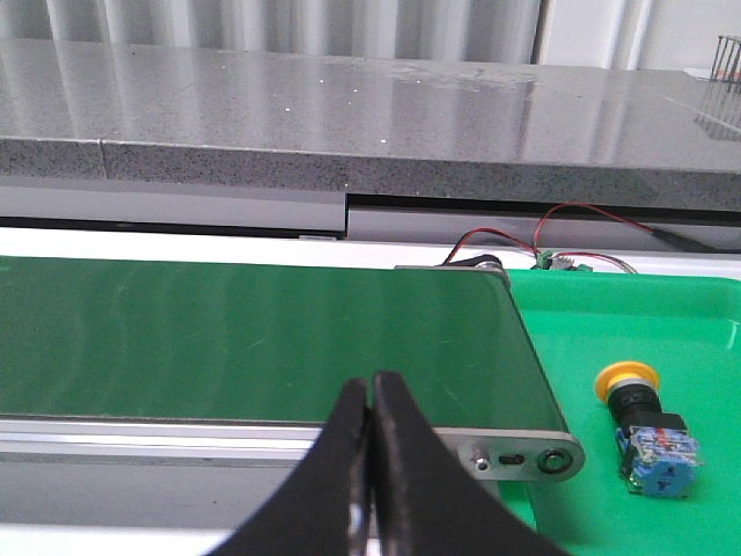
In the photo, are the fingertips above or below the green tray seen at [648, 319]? In the photo, the fingertips are below the green tray seen at [648, 319].
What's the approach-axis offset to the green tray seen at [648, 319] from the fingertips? The green tray seen at [648, 319]: 32.5 centimetres.
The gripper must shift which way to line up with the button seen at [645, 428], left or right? It's right for the button seen at [645, 428].
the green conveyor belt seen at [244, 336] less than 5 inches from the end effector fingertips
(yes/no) No
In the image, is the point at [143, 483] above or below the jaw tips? In the image, the point at [143, 483] is below the jaw tips.
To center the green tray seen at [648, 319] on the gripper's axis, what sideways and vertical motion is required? The sideways and vertical offset from the gripper's axis to the green tray seen at [648, 319] is 22.3 centimetres to the right and 13.4 centimetres down.
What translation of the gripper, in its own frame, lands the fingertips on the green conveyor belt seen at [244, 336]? Move the gripper 7.2 centimetres to the left, 7.6 centimetres down and 18.2 centimetres forward.
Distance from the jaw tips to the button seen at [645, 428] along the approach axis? It's 16.8 centimetres.
